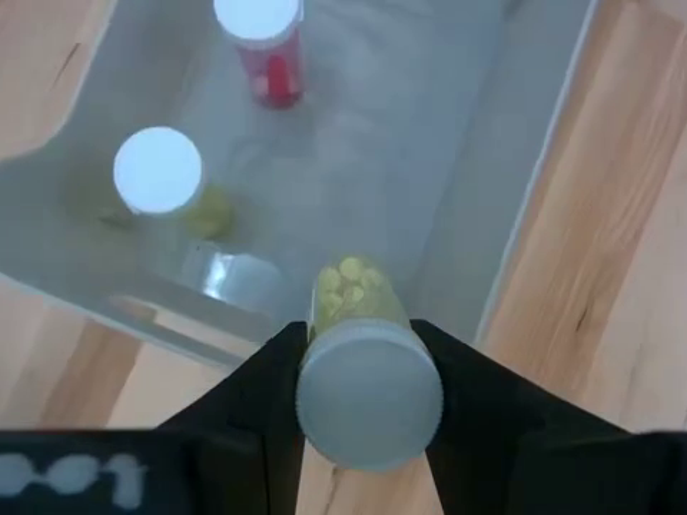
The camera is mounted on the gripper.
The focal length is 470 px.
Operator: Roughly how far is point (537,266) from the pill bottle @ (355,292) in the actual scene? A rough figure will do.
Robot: ~13 cm
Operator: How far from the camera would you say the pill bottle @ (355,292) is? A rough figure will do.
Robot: ~11 cm
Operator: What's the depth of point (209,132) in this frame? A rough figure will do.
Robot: ~21 cm
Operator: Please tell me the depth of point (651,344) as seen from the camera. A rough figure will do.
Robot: ~20 cm
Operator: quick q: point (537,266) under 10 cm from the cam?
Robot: no
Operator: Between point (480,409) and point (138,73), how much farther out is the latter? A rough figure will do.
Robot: ~14 cm
